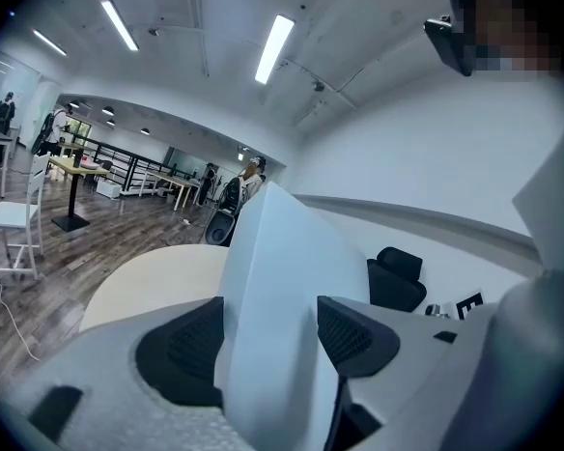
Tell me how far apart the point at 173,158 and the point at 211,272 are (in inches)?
216.55

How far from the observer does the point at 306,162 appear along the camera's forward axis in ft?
9.381

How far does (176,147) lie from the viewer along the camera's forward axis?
373.6 centimetres

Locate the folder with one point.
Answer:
(282,270)

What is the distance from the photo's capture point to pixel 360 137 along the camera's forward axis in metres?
1.611

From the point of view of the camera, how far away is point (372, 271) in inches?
41.13

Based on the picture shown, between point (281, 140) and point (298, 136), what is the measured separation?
0.478 meters

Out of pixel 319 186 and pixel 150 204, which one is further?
pixel 150 204

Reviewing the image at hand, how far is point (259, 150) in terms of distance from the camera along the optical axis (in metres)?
3.070

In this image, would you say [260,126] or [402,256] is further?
[260,126]

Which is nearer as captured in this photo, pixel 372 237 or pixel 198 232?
pixel 372 237

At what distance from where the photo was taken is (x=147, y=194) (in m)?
3.175

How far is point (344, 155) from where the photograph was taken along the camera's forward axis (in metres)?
1.817

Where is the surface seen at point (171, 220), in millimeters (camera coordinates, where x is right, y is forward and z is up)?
(-2255, 2523, 100)

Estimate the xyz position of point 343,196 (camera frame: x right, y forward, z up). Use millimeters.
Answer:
(708, 1618, 332)

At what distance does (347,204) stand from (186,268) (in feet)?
5.748

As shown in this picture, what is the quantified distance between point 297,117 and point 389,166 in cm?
277.4

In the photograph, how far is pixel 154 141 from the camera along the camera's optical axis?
354.2 centimetres
